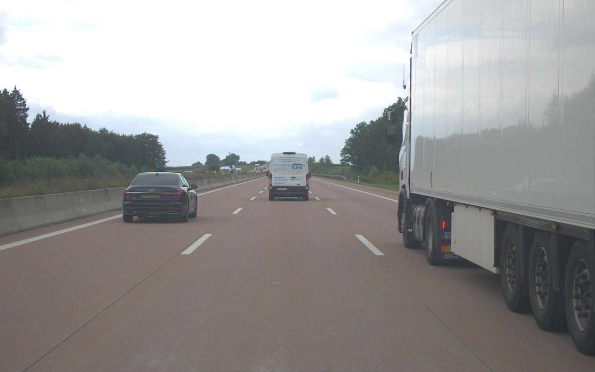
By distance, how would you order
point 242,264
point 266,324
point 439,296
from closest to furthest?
point 266,324 < point 439,296 < point 242,264

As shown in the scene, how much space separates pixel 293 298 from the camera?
1271 centimetres

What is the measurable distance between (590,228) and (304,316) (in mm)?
3708

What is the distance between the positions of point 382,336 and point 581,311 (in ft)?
5.89

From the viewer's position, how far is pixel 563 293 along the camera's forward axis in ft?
31.1

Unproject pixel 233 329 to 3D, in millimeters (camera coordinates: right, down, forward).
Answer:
(-596, 1403, 10165)

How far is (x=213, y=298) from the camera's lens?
1255 centimetres

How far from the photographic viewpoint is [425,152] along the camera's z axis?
734 inches

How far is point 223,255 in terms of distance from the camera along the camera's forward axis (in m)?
18.7

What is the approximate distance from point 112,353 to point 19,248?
11.6 metres

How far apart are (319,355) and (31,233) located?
55.4 feet

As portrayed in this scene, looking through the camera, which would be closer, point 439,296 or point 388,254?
point 439,296

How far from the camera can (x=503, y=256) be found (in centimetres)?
1218

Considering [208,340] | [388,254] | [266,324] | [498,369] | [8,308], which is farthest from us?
[388,254]

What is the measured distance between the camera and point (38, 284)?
14.0 metres

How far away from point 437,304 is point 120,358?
15.3 feet

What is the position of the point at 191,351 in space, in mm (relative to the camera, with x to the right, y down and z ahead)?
(-872, 1409, 8922)

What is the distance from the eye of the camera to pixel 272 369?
825 cm

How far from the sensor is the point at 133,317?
11.0 m

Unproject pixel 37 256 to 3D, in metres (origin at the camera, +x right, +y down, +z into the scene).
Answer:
(-4.45, 1.27, 18.27)

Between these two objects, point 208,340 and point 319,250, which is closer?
point 208,340

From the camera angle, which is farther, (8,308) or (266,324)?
(8,308)

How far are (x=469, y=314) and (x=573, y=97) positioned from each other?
3339 millimetres
